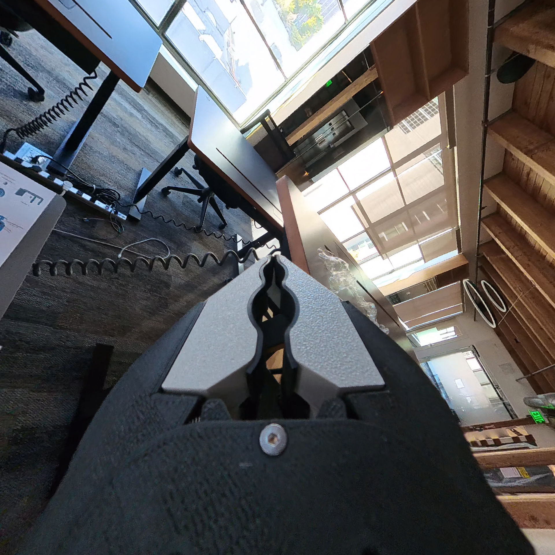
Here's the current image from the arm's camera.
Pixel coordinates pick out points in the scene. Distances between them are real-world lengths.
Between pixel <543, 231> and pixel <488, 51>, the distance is two hundred seventy-one centimetres.
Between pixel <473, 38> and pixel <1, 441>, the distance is four hundred sixty-four centimetres.
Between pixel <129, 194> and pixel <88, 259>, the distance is sixty-three centimetres.
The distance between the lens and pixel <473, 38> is two hundred forty-seven centimetres.
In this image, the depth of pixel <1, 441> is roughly eighty centimetres.
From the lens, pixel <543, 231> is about three hundred forty-six centimetres away.
